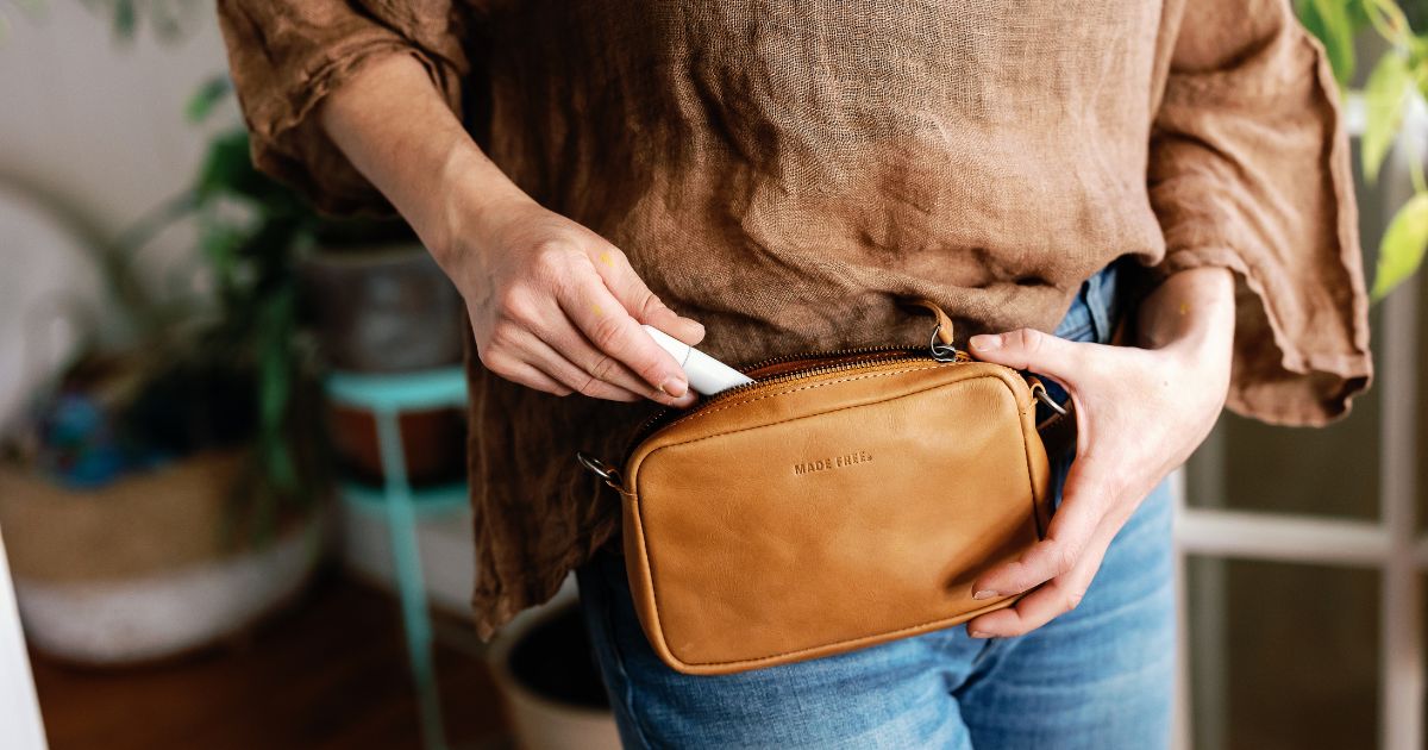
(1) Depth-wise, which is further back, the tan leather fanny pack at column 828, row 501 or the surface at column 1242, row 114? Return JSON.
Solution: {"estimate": "surface at column 1242, row 114"}
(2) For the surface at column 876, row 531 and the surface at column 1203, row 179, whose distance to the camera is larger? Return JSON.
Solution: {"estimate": "surface at column 1203, row 179"}
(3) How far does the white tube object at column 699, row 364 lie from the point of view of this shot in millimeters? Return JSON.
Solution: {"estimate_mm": 688}
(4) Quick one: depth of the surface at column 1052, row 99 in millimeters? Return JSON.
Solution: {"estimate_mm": 739}
